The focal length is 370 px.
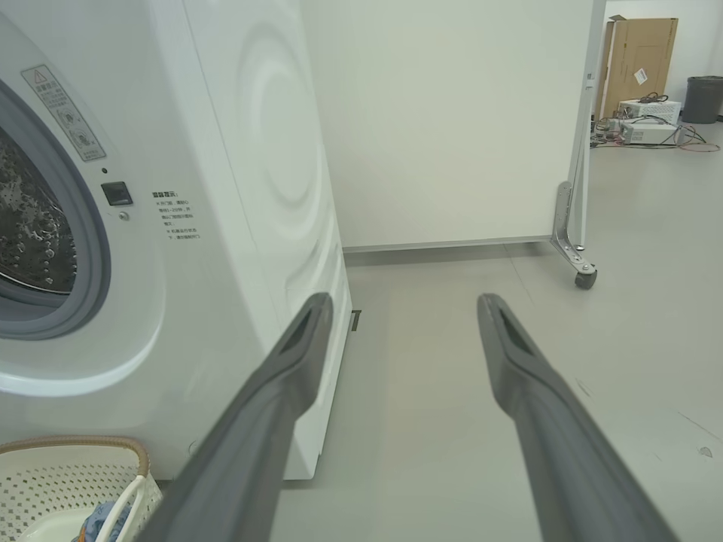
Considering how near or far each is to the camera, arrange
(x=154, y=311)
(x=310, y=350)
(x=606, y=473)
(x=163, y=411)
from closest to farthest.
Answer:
(x=606, y=473) → (x=310, y=350) → (x=154, y=311) → (x=163, y=411)

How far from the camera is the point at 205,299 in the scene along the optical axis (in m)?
0.38

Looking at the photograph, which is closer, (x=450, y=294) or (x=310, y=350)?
(x=310, y=350)

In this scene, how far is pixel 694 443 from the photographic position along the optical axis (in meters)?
0.52

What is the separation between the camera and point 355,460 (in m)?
0.60

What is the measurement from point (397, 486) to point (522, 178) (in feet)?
2.75

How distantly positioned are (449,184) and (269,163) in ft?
2.21

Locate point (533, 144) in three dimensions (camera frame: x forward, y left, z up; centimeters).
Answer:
(95.6, -44.5, 32.9)

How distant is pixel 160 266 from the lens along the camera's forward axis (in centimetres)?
37.3

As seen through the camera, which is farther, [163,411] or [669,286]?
[669,286]

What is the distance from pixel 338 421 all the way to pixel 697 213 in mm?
1506

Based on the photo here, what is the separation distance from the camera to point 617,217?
132.6 centimetres

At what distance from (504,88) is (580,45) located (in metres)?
0.18

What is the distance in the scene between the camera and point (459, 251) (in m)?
1.25

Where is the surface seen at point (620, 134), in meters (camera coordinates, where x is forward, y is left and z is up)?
(2.166, -1.556, 0.830)

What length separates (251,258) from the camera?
15.68 inches

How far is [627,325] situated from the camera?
2.604 feet

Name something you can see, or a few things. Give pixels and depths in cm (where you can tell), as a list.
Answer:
- grey bin [703,98]: 237.7 cm
- cardboard box [636,63]
